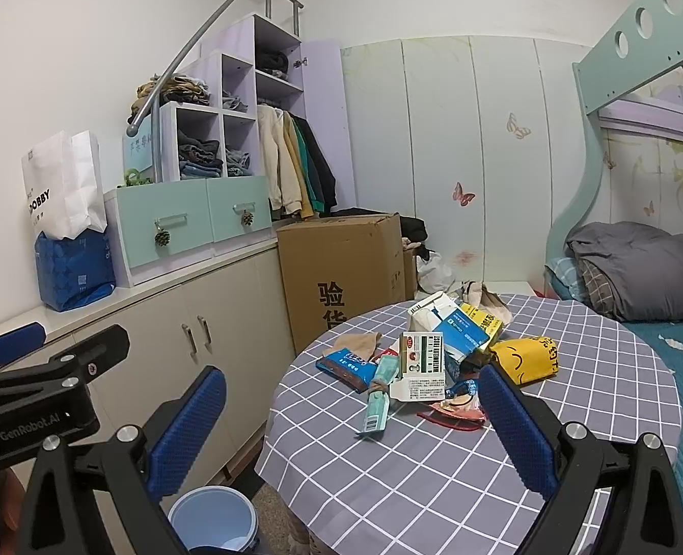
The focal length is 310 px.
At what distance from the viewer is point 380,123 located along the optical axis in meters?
1.62

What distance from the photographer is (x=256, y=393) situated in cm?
115.2

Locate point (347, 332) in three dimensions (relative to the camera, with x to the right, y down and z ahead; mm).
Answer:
(9, 93, 530)

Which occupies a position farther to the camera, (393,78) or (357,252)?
(393,78)

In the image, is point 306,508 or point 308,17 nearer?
point 306,508

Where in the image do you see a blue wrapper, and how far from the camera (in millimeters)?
(348, 367), 397 millimeters

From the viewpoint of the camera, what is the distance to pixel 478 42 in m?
1.27

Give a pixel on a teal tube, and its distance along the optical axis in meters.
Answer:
[376, 407], 0.306 meters

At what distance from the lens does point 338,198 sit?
1.76 meters

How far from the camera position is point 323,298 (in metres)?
1.25

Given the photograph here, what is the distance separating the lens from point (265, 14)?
138.7 cm

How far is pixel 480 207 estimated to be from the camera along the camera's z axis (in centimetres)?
156.0

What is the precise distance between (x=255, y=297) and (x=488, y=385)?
3.704 ft

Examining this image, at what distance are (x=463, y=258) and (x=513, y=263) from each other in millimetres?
294

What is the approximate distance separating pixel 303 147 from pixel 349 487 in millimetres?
1465

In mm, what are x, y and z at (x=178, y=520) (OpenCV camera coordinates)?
(-432, 628, 548)

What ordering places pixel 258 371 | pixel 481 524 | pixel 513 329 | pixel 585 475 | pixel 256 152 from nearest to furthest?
pixel 585 475, pixel 481 524, pixel 513 329, pixel 258 371, pixel 256 152

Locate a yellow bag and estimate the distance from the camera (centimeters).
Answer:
[529,359], 31.3 centimeters

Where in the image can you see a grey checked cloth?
[453,484]

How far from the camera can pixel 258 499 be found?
0.86m

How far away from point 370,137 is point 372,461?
1.72m
